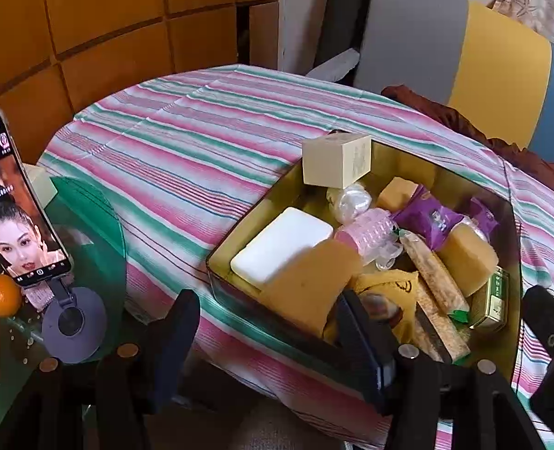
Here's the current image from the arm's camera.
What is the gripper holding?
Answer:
Nothing clearly held; it's over the tray's edge
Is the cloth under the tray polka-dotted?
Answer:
No, the cloth is striped.
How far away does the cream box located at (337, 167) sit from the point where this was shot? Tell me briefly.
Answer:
I'd estimate 29.7 cm.
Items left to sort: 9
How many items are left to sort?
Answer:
9 items
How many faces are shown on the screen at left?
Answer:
One
